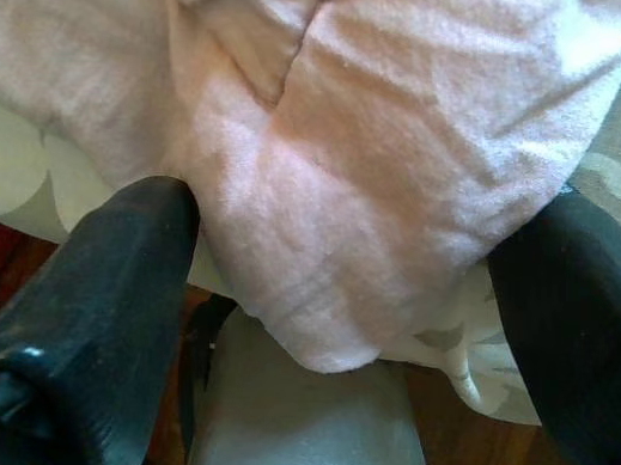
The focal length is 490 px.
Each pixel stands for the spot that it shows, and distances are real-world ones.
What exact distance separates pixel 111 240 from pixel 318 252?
0.032m

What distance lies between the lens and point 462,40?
64 mm

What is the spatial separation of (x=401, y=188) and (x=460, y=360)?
5.8 centimetres

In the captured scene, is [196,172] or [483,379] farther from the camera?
[483,379]

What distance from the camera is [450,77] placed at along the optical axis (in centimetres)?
6.5

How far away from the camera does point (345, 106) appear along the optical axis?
0.072 m

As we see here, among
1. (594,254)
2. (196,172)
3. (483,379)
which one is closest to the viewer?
(594,254)

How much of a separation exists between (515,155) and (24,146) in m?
0.114

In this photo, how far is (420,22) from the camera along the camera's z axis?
0.065 metres

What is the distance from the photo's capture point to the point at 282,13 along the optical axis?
71 millimetres

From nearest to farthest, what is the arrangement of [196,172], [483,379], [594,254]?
[594,254], [196,172], [483,379]

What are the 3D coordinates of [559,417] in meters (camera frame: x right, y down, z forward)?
(0.037, 0.027, 0.068)

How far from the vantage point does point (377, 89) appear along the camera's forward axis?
0.069m

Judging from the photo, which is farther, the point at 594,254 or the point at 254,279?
the point at 254,279

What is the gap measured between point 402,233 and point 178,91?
0.046 m

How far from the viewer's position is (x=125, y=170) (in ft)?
0.324

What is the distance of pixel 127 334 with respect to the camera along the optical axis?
0.061 meters

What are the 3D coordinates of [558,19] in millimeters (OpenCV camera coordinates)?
(34, -30, 65)

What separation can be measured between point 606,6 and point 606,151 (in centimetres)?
2.6

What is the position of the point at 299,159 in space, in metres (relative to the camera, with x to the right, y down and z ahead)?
(-0.002, -0.012, 0.079)

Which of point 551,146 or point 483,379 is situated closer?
point 551,146

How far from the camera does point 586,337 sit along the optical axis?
0.061 m
